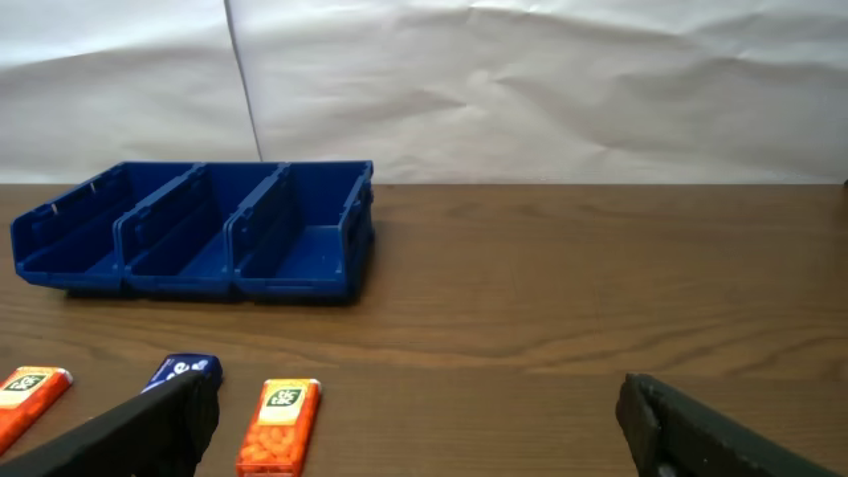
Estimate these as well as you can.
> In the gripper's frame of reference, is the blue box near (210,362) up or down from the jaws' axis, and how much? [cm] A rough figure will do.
Down by 14cm
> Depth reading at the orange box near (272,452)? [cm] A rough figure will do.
25cm
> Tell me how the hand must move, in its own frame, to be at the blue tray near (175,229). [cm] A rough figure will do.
Left by 25cm, down by 12cm and forward by 30cm
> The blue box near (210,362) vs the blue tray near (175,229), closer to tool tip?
The blue box
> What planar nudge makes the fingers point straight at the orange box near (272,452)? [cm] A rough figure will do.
Left by 9cm and down by 15cm
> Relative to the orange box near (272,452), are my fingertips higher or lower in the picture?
Higher
